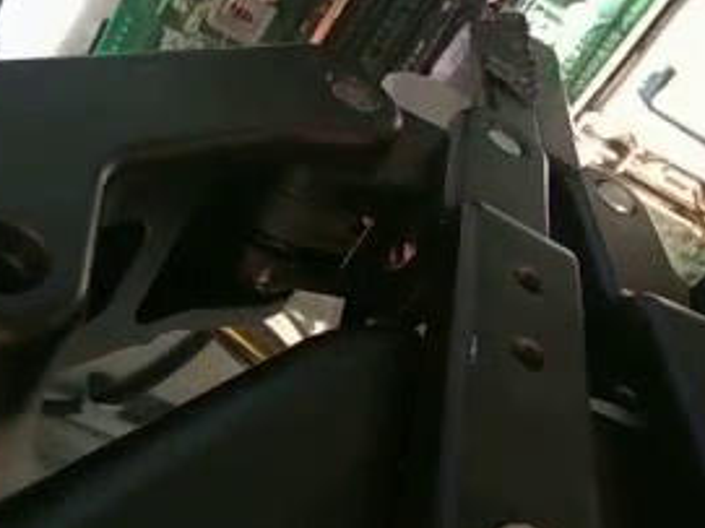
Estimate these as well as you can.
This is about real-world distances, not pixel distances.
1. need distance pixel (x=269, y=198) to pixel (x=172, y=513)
approximately 0.046 m
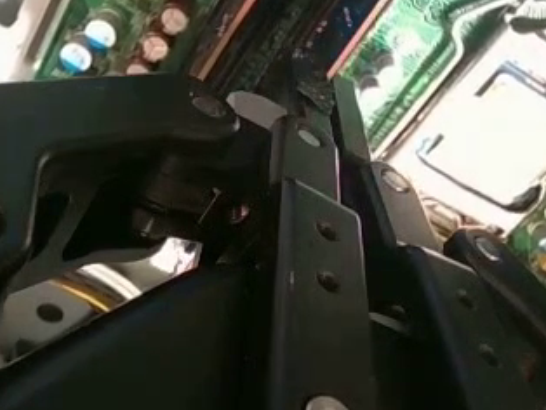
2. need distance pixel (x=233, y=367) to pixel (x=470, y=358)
approximately 0.029 m
